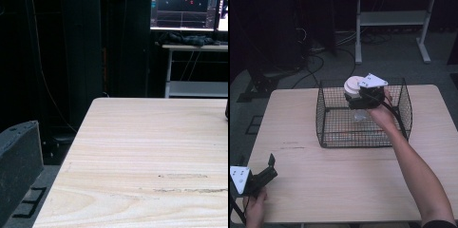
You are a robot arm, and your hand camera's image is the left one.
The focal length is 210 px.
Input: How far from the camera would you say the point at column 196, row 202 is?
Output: ~20 cm
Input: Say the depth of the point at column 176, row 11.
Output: ~177 cm
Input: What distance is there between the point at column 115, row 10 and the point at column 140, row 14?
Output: ~19 cm
